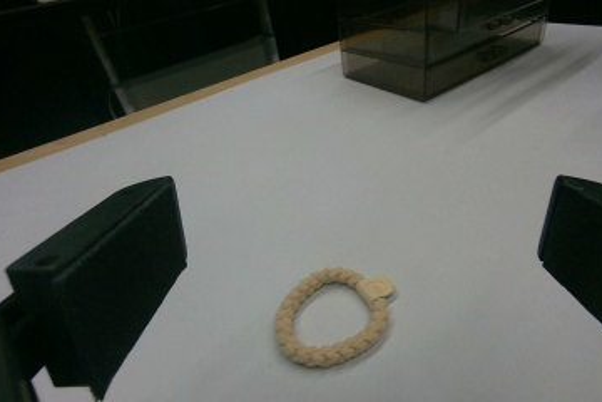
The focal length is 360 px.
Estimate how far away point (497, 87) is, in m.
0.391
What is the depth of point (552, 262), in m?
0.086
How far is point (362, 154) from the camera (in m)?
0.313
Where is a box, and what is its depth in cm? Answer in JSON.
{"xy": [420, 46], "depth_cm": 35.2}
